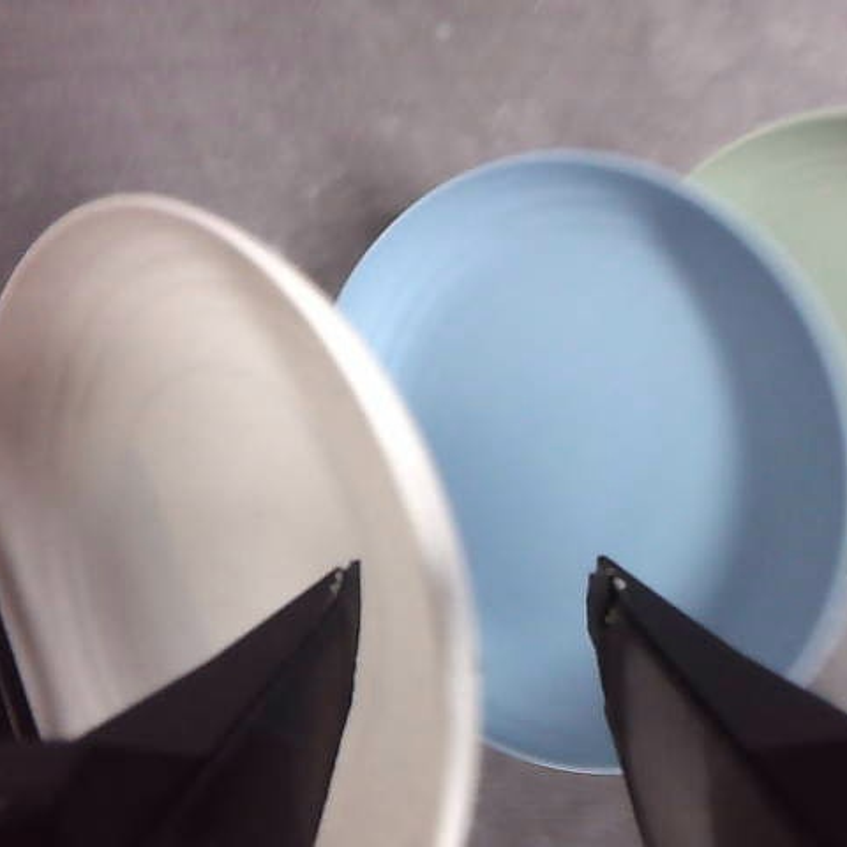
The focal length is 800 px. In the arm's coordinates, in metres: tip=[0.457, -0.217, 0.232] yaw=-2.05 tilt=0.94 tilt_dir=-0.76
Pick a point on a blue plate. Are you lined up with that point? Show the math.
Blue plate: pixel (623, 380)
Where the gripper would land, going straight down: (414, 673)
Offset right in the image ≈ 0.082 m
Offset up in the image ≈ 0.115 m
Image right, in the arm's axes = (cos(yaw), sin(yaw)) = (cos(-2.05), sin(-2.05)) = (-0.461, -0.887)
Image up, in the arm's axes = (-sin(yaw), cos(yaw)) = (0.887, -0.461)
Move = offset right × image right + offset up × image up = 0.082 × (-0.461, -0.887) + 0.115 × (0.887, -0.461) = (0.064, -0.126) m
Target = tip + move = (0.457, -0.217) + (0.064, -0.126) = (0.521, -0.343) m
Distance to move = √(0.064² + (-0.126)²) = 0.141 m
Lined up (within 0.02 m)? 0.141 ≥ 0.02, so no
